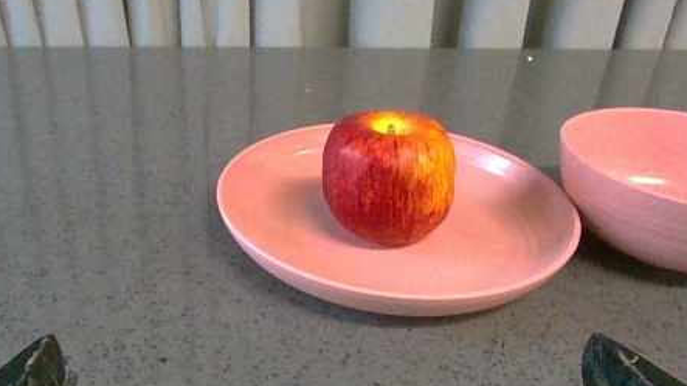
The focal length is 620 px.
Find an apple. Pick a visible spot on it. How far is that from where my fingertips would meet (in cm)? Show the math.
Where the fingertips would meet: at (309, 343), depth ≈ 10.2 cm
Apple: at (388, 175), depth ≈ 29.6 cm
Ahead = object depth - fingertip depth = 29.6 - 10.2 = 19.4 cm
Right of the fingertips ≈ 5.5 cm
Down from the fingertips ≈ -3.9 cm
Straight-line distance = √(ahead² + right² + down²) = √(19.4² + 5.5² + (-3.9)²) = 20.5 cm
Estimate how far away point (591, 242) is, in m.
0.35
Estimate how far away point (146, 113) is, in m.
0.52
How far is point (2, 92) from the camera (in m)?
0.57
